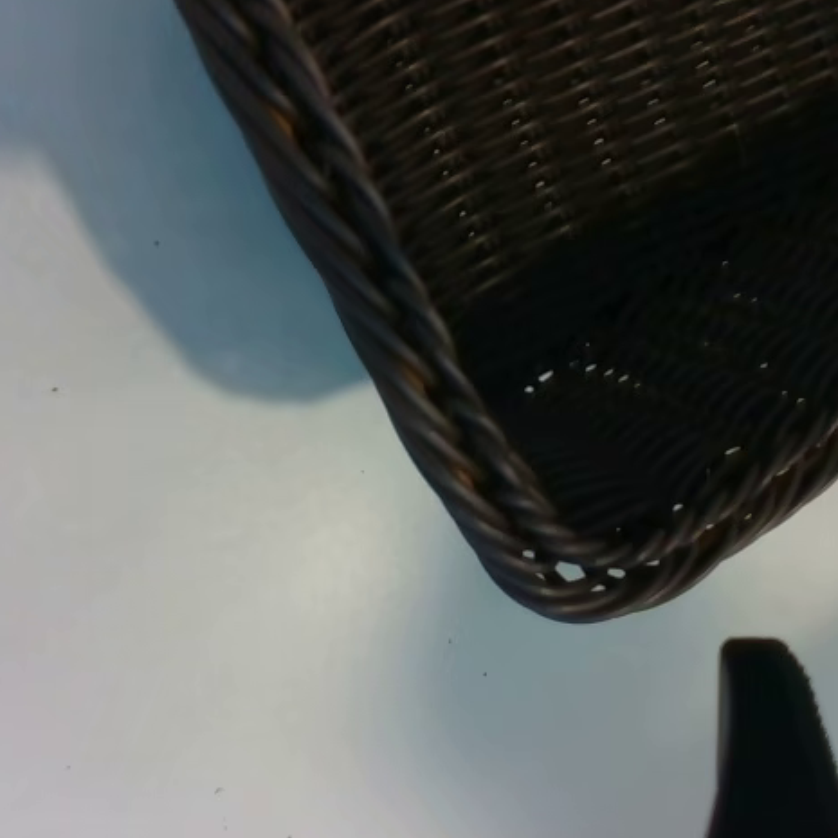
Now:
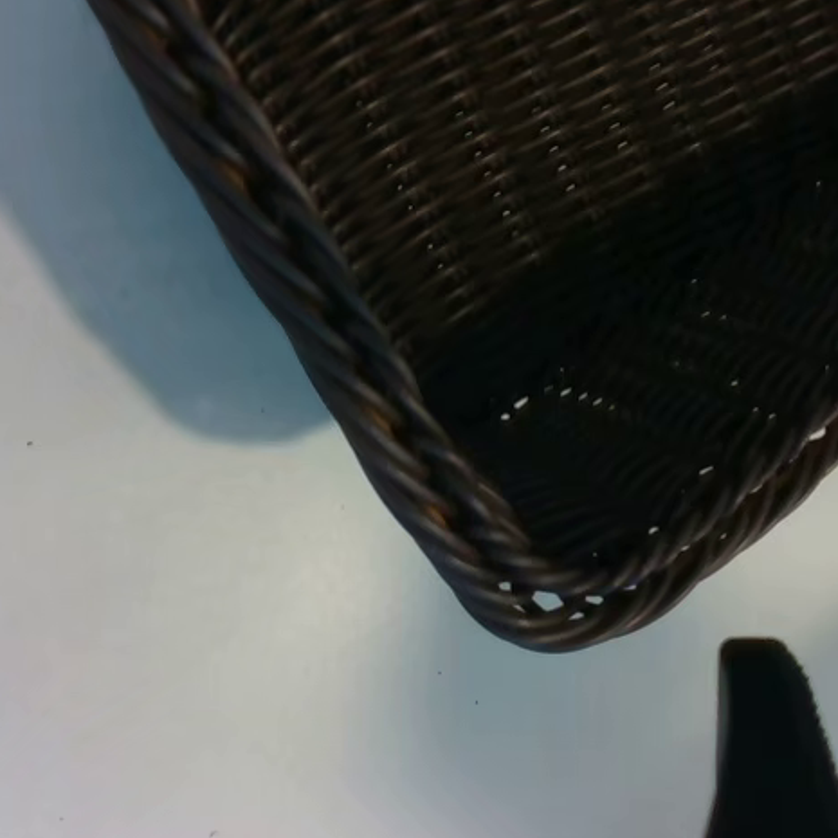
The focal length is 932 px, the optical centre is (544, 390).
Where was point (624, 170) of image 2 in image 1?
[660, 147]
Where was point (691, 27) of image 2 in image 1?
[734, 7]
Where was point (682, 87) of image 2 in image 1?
[723, 66]
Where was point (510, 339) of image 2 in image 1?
[538, 312]
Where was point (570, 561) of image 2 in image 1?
[595, 532]
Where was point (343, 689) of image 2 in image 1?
[351, 655]
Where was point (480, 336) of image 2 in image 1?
[508, 307]
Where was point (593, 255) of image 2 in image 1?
[625, 231]
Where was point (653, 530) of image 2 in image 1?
[677, 507]
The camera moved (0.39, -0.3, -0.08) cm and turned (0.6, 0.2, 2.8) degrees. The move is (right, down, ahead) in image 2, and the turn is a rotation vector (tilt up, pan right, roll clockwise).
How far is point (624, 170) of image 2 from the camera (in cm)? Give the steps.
Same point in image 1: (660, 147)
Lens distortion: small
Corrected for the turn = (660, 147) rotated by (-0.6, -0.2, -2.8) degrees = (645, 152)
Parallax in x = 645 - 624 = 21 px
Pixels from centre = 645 - 544 = 101 px
Depth = (focal length * move right - pixels from centre * move ahead) / parallax = (932 * 0.39 - 101 * (-0.08)) / 21 = (363.48 - (-8.08)) / 21 = 371.56 / 21 = 17.7 cm
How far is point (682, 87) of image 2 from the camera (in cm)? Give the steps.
Same point in image 1: (723, 66)
Lens distortion: small
Corrected for the turn = (723, 66) rotated by (-0.6, -0.2, -2.8) degrees = (703, 69)
Parallax in x = 703 - 682 = 21 px
Pixels from centre = 703 - 544 = 159 px
Depth = (focal length * move right - pixels from centre * move ahead) / parallax = (932 * 0.39 - 159 * (-0.08)) / 21 = (363.48 - (-12.72)) / 21 = 376.2 / 21 = 17.9 cm
